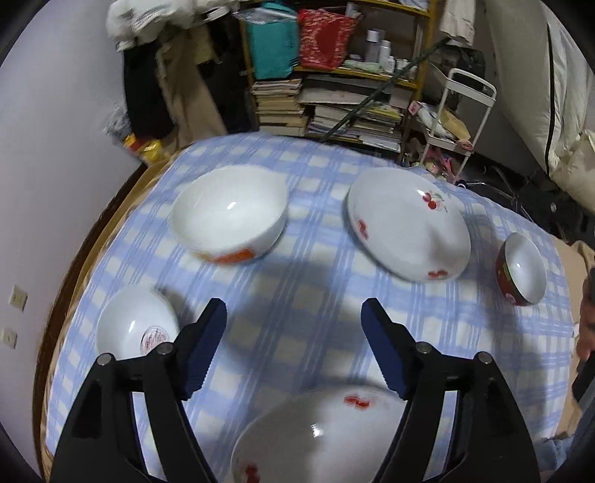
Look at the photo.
**Question:** Which has more distance from the camera: the small white bowl @ 134,331 or the cherry-print plate @ 327,435?
**Answer:** the small white bowl

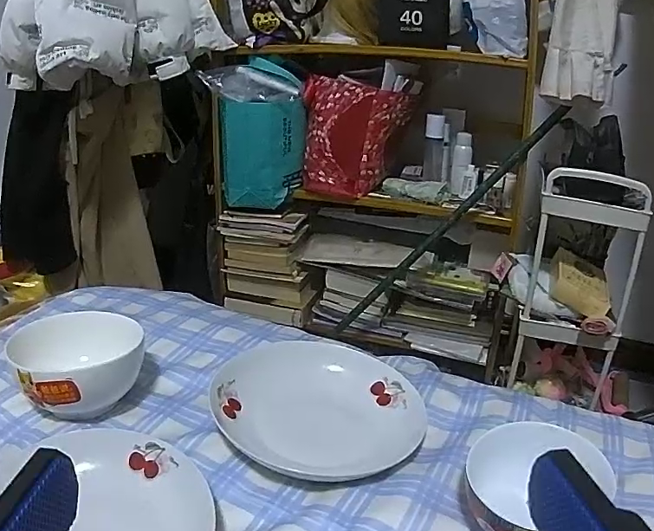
**Question:** Which has more distance from the camera: the small white cart @ 583,262 or the spot at pixel 55,284?
**Answer:** the spot at pixel 55,284

